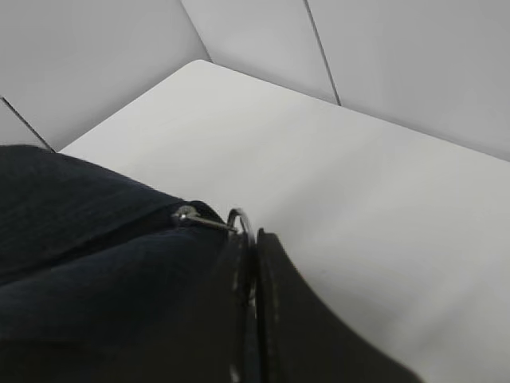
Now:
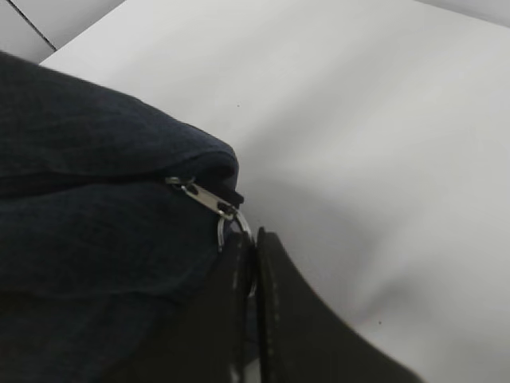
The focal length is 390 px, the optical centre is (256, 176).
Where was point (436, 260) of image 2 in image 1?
[408, 364]
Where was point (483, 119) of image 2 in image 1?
[440, 228]
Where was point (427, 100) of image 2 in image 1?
[392, 211]
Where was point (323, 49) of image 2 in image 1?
[303, 163]
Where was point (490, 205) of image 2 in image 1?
[451, 309]
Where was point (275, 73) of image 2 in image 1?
[261, 184]
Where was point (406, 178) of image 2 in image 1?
[378, 283]
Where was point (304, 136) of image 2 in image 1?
[288, 243]
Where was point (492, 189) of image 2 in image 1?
[452, 294]
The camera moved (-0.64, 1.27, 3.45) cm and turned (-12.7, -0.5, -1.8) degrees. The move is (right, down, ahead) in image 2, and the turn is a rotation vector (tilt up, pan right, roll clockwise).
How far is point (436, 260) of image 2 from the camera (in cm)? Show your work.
Match in image 1: (408, 364)
Lens distortion: small
With the camera's turn undone = (408, 364) rotated by (12.7, 0.5, 1.8) degrees = (396, 271)
Parallax in x = 396 - 436 = -40 px
Pixels from centre = 396 - 256 = 140 px
Depth = (focal length * move right - pixels from centre * move ahead) / parallax = (390 * (-0.64) - 140 * 3.45) / (-40) = (-249.6 - 483) / (-40) = -732.6 / (-40) = 18.3 cm
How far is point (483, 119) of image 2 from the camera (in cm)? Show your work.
Match in image 1: (440, 228)
Lens distortion: small
With the camera's turn undone = (440, 228) rotated by (12.7, 0.5, 1.8) degrees = (443, 147)
Parallax in x = 443 - 483 = -40 px
Pixels from centre = 443 - 256 = 187 px
Depth = (focal length * move right - pixels from centre * move ahead) / parallax = (390 * (-0.64) - 187 * 3.45) / (-40) = (-249.6 - 645.15) / (-40) = -894.75 / (-40) = 22.4 cm
